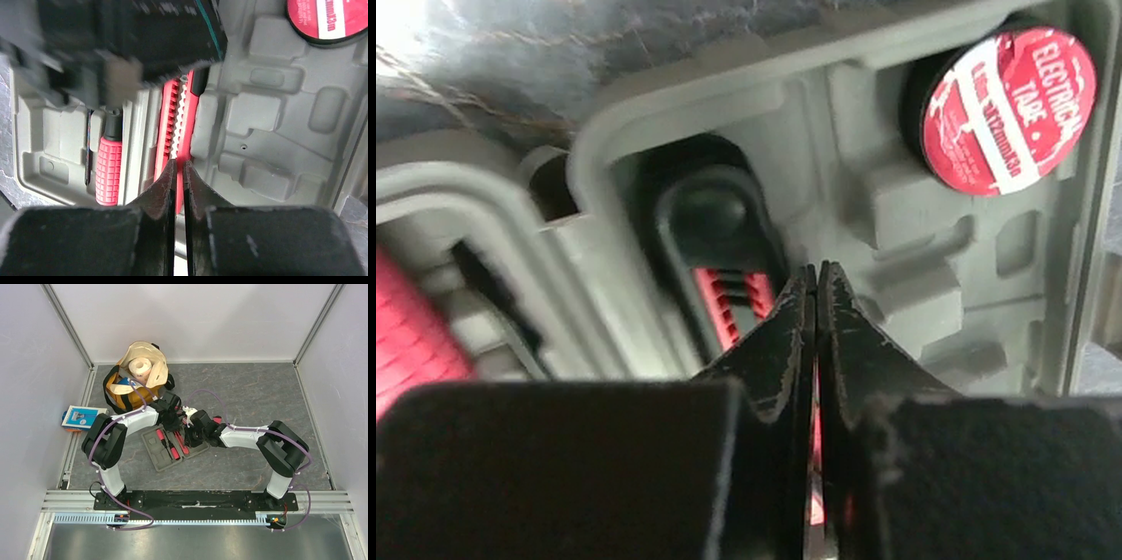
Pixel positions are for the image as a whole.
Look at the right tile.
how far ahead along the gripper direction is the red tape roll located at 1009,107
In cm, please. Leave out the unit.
1.8
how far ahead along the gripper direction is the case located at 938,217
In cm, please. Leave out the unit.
1.3
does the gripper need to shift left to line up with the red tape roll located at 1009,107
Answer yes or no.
No.
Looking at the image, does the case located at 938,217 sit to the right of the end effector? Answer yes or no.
Yes.
